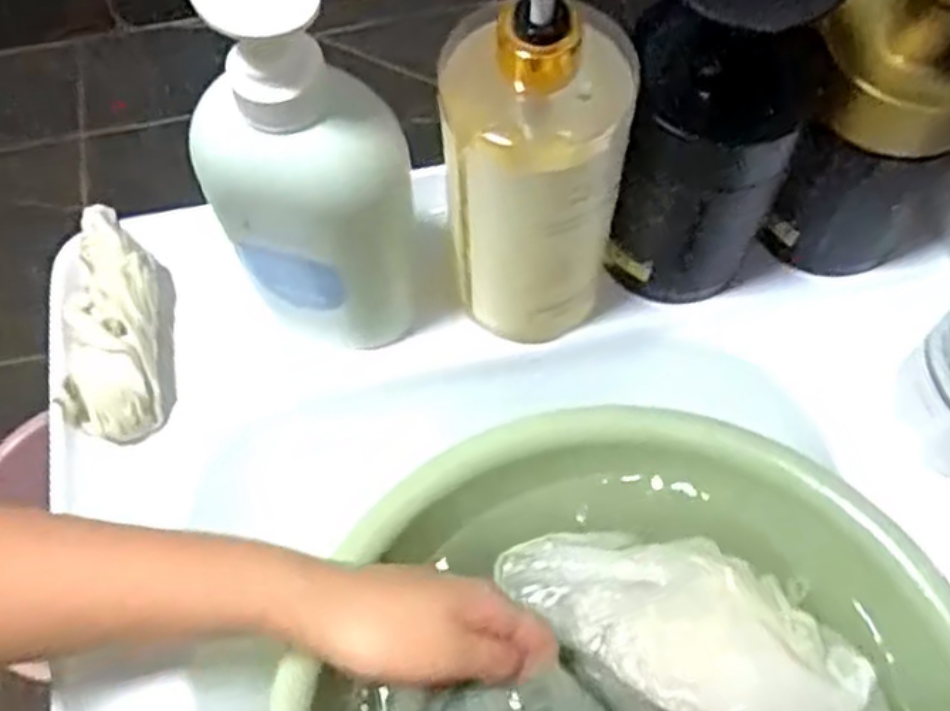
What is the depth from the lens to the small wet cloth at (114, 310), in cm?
48.8
